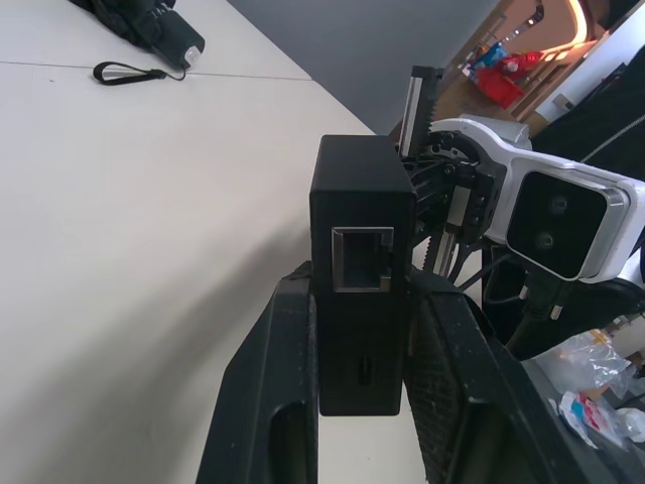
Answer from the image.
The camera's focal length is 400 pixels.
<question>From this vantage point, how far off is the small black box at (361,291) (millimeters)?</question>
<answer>Maybe 84 millimeters.</answer>
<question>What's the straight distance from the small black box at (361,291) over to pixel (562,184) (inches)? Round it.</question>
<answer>About 5 inches.</answer>
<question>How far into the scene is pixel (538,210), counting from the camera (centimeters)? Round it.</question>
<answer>The camera is 16 centimeters from pixel (538,210).</answer>
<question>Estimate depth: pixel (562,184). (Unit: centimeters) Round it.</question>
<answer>Roughly 15 centimeters from the viewpoint.</answer>
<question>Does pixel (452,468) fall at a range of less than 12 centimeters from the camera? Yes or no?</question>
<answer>yes</answer>
